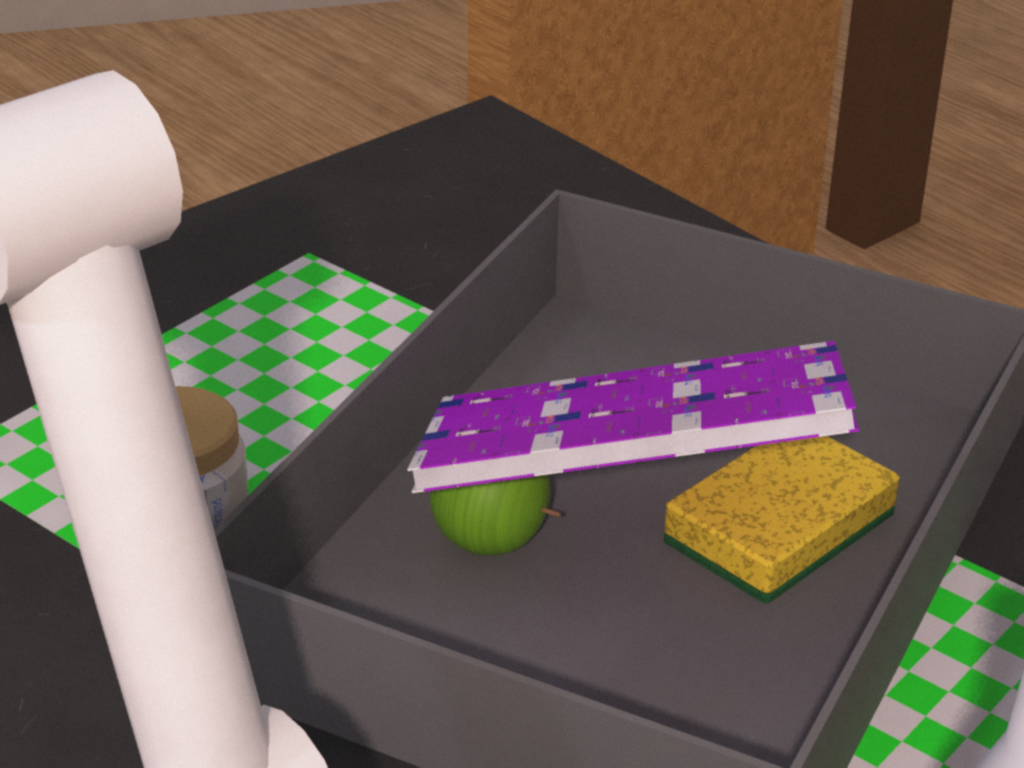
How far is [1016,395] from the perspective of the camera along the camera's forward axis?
111.5cm

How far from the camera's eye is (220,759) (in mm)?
744

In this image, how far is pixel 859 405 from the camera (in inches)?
46.24

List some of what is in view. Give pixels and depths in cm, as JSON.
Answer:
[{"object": "sponge", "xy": [780, 513], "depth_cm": 104.6}]

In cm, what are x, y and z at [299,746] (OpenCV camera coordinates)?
(-8.1, 13.8, 77.1)

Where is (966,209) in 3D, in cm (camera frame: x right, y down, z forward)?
(63.5, -24.4, 283.1)

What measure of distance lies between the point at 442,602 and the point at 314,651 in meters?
0.114

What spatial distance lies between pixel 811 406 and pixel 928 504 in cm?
19.6

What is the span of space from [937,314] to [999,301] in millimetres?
1534

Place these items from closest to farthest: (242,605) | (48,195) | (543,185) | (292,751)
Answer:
(48,195) → (292,751) → (242,605) → (543,185)

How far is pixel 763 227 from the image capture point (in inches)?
98.23

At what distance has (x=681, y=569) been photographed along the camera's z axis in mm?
1050

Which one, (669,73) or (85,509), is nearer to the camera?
(85,509)

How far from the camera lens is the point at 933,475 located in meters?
1.120

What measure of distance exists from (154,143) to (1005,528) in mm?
584

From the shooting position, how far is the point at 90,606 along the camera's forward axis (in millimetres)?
1023

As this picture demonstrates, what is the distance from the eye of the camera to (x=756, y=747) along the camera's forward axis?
37.17 inches

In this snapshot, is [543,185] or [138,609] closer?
[138,609]
